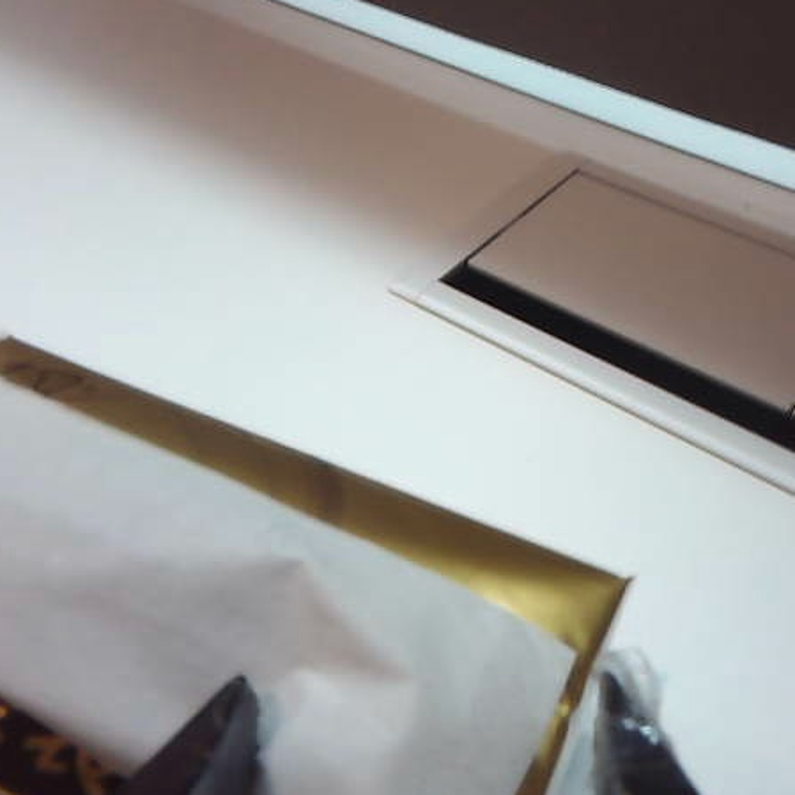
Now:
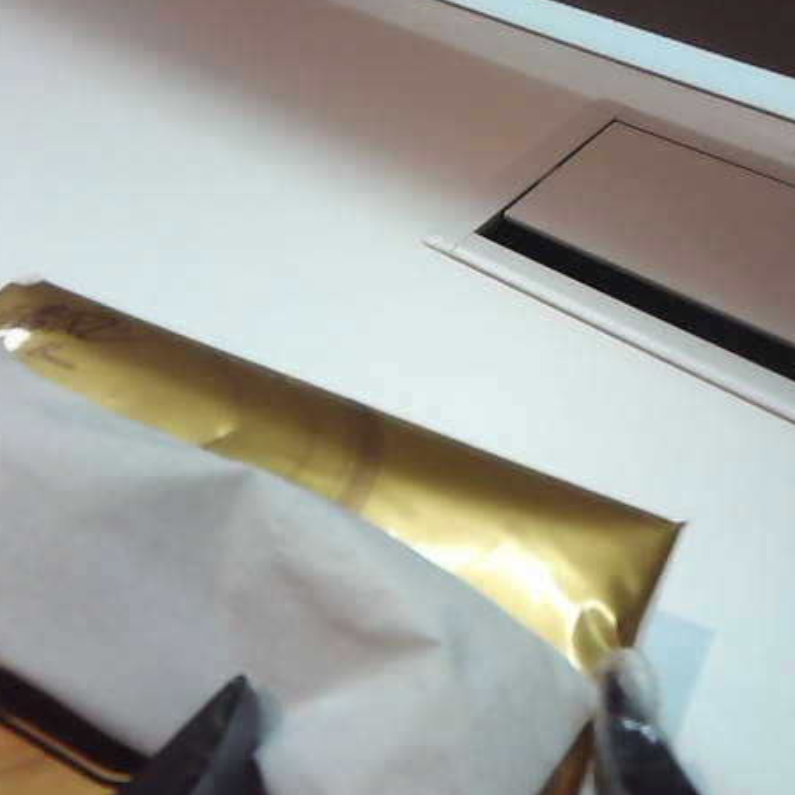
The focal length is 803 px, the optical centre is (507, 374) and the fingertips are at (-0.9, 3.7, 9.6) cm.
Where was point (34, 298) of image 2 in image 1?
[1, 355]
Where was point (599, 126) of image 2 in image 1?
[561, 177]
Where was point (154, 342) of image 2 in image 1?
[118, 400]
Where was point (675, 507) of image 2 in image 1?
[625, 556]
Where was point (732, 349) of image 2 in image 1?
[676, 392]
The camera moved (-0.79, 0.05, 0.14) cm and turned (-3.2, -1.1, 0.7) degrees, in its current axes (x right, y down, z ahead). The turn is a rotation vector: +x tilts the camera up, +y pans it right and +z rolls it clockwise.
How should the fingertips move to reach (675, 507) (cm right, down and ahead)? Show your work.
Same point in image 1: (625, 556)
Lens distortion: small
Without the rotation = (625, 556) rotated by (3.2, 1.1, -0.7) degrees = (641, 508)
Shift in x = 641 - 675 = -34 px
Pixels from centre = 641 - 507 = 134 px
Depth = (focal length * move right - pixels from centre * move ahead) / shift = (803 * (-0.79) - 134 * 0.14) / (-34) = (-634.37 - 18.76) / (-34) = -653.13 / (-34) = 19.2 cm
Right of the camera = (x - centre x) * depth / focal length = (675 - 507) * 19.2 / 803 = 4.0 cm
Down from the camera = (y - centre y) * depth / focal length = (507 - 374) * 19.2 / 803 = 3.2 cm
Offset = (right, down, depth) - fingertips = (4.0, 3.2, 19.2) - (-0.9, 3.7, 9.6) = (4.9, -0.5, 9.6) cm
Between the fingers? no
